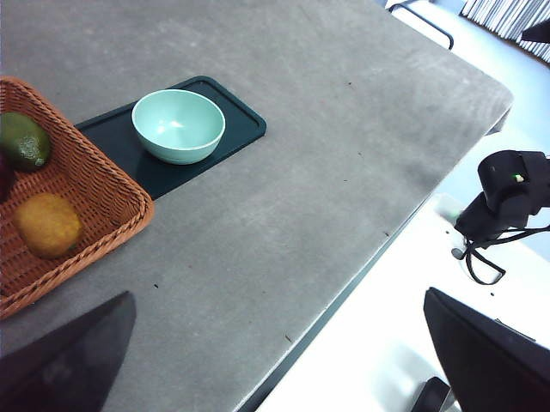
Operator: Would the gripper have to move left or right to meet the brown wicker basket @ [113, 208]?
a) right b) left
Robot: b) left
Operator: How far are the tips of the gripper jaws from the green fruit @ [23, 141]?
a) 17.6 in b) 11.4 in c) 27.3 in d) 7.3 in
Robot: a) 17.6 in
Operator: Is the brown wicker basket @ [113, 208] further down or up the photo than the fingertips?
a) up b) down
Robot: a) up
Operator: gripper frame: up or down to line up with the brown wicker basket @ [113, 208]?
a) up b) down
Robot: b) down
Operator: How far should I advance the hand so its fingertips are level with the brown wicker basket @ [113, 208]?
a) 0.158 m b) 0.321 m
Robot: b) 0.321 m
